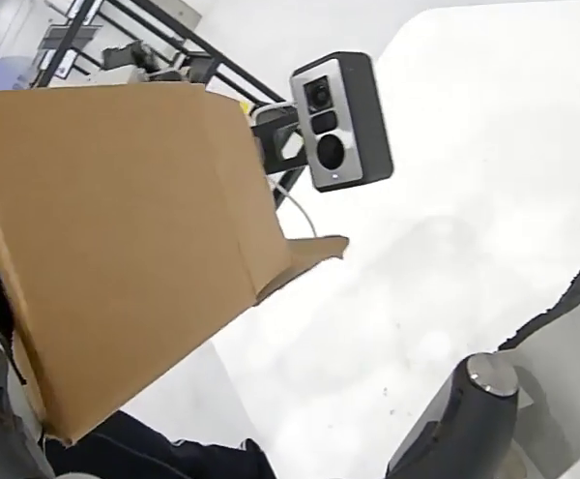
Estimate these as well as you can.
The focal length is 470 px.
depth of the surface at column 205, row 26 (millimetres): 3965
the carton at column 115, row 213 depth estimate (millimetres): 129
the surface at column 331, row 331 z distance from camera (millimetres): 566
